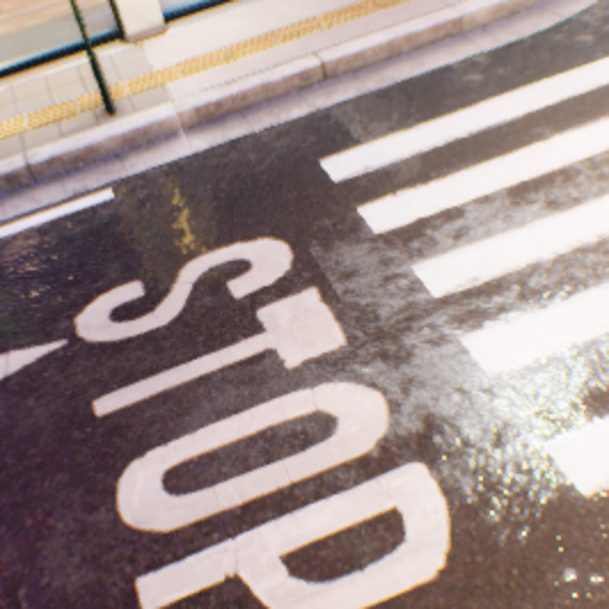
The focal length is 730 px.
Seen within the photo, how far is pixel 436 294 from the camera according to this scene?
4.69 metres

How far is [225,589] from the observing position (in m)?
3.45

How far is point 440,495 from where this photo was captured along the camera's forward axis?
3687 mm

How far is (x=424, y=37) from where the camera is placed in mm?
6890

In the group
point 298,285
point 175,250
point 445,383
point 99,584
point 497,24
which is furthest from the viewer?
point 497,24

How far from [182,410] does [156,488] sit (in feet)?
1.74

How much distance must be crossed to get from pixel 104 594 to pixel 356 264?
8.60 ft

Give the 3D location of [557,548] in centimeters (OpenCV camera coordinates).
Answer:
(114, 112, 343)

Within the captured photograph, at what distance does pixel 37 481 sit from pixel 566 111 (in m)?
4.73

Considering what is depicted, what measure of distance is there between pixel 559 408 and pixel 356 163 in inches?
105

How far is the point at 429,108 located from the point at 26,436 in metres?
4.12

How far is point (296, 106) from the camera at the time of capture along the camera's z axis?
6.58 meters

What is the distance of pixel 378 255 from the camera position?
503cm

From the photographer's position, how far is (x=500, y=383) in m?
4.14

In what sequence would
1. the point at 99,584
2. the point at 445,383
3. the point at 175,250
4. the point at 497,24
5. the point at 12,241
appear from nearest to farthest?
the point at 99,584 < the point at 445,383 < the point at 175,250 < the point at 12,241 < the point at 497,24

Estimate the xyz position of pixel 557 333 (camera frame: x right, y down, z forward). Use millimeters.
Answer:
(1422, 173, 4343)

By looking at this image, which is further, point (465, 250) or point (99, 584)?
point (465, 250)

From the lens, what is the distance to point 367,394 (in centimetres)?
419

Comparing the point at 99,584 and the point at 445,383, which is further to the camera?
the point at 445,383

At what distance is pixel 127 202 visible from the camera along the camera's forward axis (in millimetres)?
5915

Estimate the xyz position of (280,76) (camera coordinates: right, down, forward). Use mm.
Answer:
(-243, -2017, 6601)

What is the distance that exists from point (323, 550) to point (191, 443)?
101cm
